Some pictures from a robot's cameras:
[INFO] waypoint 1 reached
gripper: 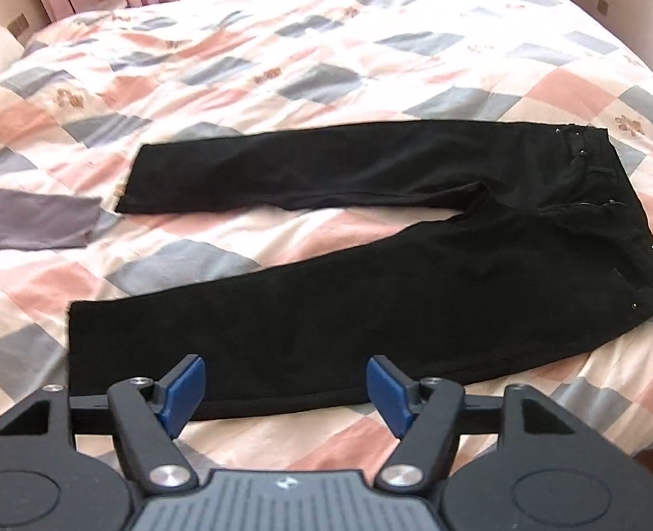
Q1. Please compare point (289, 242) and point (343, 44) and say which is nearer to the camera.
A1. It looks like point (289, 242) is nearer.

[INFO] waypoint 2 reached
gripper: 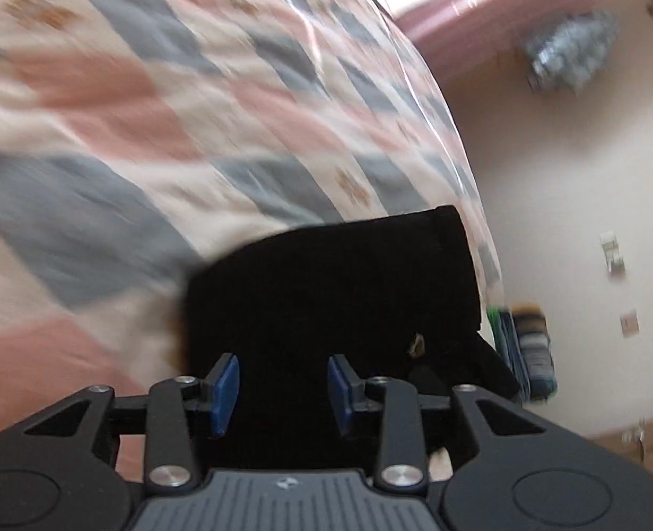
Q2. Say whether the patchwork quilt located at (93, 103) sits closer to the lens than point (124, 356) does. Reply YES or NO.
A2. NO

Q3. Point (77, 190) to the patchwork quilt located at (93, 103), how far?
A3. About 97 millimeters apart.

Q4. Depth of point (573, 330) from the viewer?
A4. Roughly 1571 millimeters.

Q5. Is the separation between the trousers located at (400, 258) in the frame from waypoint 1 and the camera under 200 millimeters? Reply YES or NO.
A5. NO

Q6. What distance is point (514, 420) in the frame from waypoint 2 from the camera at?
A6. Looks like 78 millimeters.

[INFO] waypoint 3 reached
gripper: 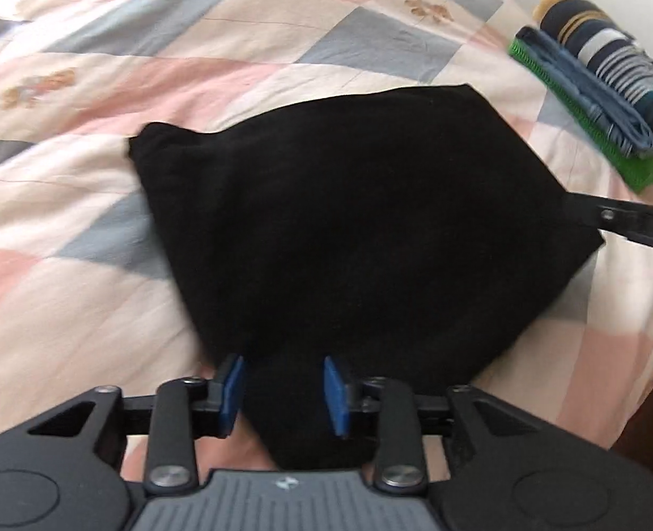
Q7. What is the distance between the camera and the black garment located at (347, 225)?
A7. 232 millimeters, roughly.

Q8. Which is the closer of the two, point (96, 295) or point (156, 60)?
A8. Going with point (96, 295).

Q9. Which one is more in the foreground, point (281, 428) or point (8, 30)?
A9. point (281, 428)

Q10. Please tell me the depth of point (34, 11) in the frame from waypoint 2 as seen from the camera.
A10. Point (34, 11) in the frame from waypoint 2 sits about 224 millimeters away.

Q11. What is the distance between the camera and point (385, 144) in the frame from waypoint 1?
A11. The camera is 589 millimeters from point (385, 144) in the frame from waypoint 1.

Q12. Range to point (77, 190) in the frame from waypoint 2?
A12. About 230 millimeters from the camera.

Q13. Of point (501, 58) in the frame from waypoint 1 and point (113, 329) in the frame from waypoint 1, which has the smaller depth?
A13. Looks like point (113, 329) in the frame from waypoint 1.

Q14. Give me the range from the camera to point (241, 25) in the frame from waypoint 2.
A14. The depth is 478 millimeters.

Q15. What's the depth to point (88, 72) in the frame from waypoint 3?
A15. Around 288 millimeters.

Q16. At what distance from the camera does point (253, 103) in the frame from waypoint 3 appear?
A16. The depth is 302 millimeters.

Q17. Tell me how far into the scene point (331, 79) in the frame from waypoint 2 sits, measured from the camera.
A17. The depth is 647 millimeters.

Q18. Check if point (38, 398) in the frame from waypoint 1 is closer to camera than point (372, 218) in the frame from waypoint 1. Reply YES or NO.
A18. YES

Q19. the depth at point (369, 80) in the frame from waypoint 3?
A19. The camera is 342 millimeters from point (369, 80) in the frame from waypoint 3.

